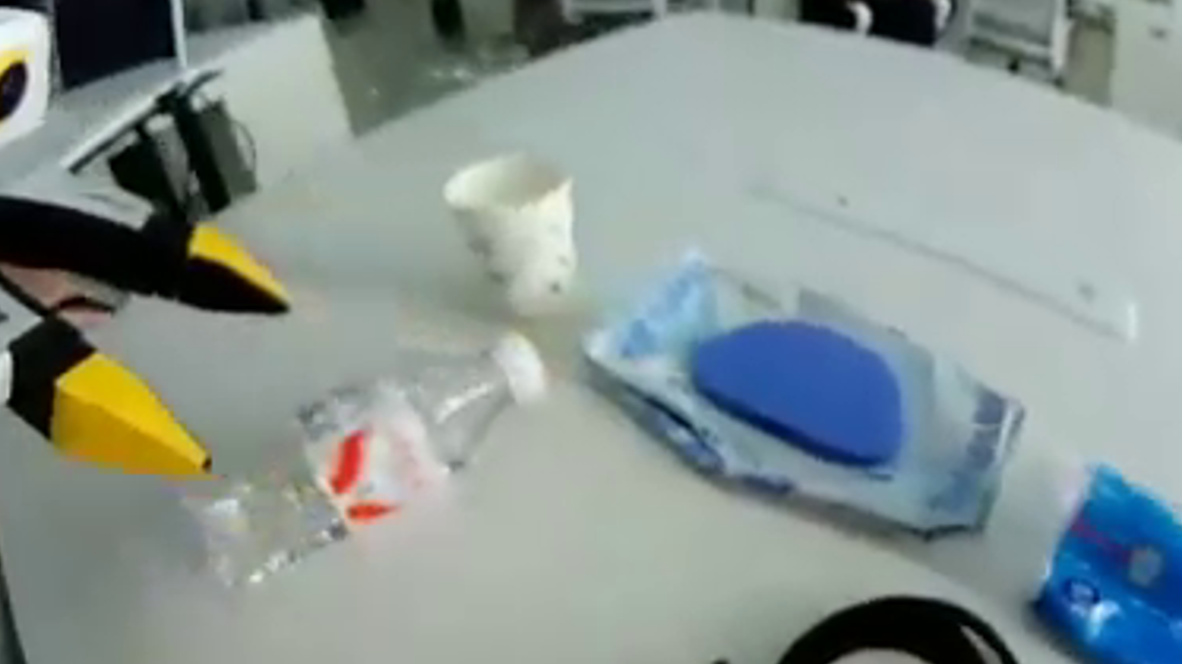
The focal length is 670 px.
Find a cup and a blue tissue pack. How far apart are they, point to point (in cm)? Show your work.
Cup: pixel (504, 226), depth ≈ 34.0 cm
Blue tissue pack: pixel (785, 393), depth ≈ 29.9 cm
Gap in the image plane ≈ 16.0 cm
Depth gap = 34.0 − 29.9 = 4.1 cm
Straight-line distance = √(gap in the image plane² + depth gap²) = √(16.0² + 4.1²) = 16.5 cm
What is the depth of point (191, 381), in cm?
40.9
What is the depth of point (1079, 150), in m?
0.493
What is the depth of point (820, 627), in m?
0.221
